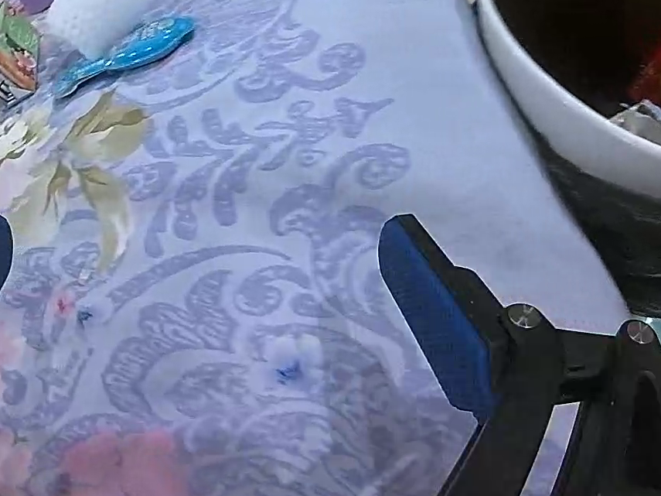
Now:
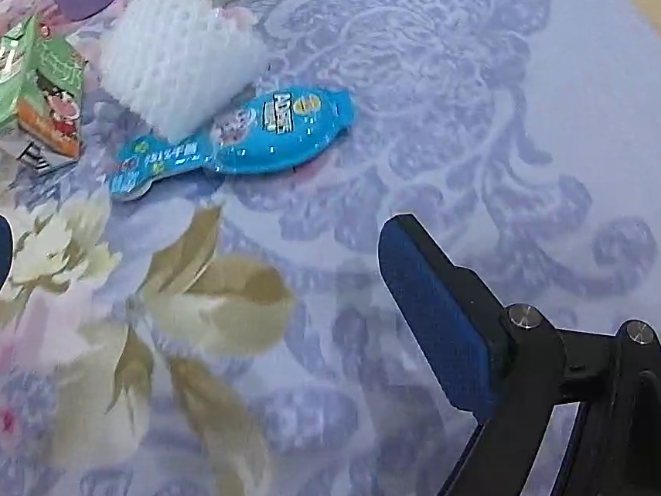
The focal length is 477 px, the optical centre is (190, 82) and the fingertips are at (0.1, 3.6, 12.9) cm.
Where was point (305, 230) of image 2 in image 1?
[159, 88]
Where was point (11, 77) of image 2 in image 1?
out of view
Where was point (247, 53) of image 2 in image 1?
[140, 4]
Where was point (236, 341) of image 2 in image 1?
[116, 152]
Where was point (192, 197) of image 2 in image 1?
[101, 88]
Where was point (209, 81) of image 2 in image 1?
[115, 23]
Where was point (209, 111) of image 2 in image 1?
[113, 39]
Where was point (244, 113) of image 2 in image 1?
[131, 35]
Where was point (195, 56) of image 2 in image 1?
[106, 8]
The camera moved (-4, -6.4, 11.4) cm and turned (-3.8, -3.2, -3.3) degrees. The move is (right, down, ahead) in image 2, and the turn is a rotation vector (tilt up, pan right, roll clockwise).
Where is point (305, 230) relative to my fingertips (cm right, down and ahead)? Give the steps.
Match in image 1: (159, 88)
Lens distortion: small
With the camera's turn undone = (159, 88) rotated by (3.8, 3.2, 3.3) degrees = (186, 55)
Disparity in y = 55 - 230 = -175 px
Pixels from centre = 55 - 82 = -27 px
Depth = (focal length * move down - pixels from centre * move ahead) / disparity = (477 * (-6.4) - (-27) * 11.4) / (-175) = (-3052.8 - (-307.8)) / (-175) = -2745 / (-175) = 15.7 cm
Right of the camera: about 4.0 cm
Down from the camera: about 5.2 cm
From the fingertips = (right, down, depth) - fingertips = (4.0, 5.2, 15.7) - (0.1, 3.6, 12.9) = (3.9, 1.6, 2.8) cm
Would closing now pinch that exact spot? no
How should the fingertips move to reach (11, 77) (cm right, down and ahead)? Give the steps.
Match in image 1: out of view, so can't triangulate
Estimated depth: about 24.6 cm
Right of the camera: about -9.7 cm
Down from the camera: about -0.3 cm
From the fingertips = (right, down, depth) - fingertips = (-9.7, -0.3, 24.6) - (0.1, 3.6, 12.9) = (-9.8, -3.9, 11.7) cm
Would closing now pinch that exact spot? no
